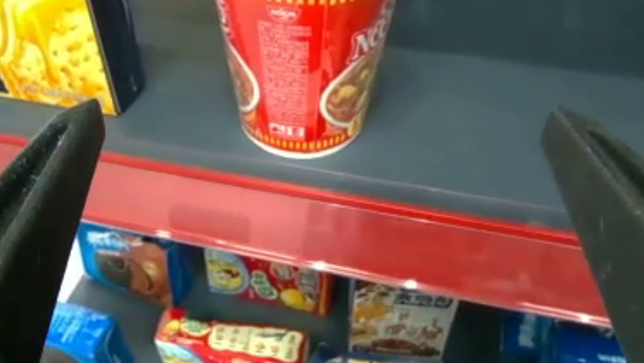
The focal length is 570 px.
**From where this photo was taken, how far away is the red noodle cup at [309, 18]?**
I'd say 22.0 centimeters.

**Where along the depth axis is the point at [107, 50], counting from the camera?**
It's about 27.4 centimeters away.

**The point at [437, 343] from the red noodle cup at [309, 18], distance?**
roughly 47.1 centimeters

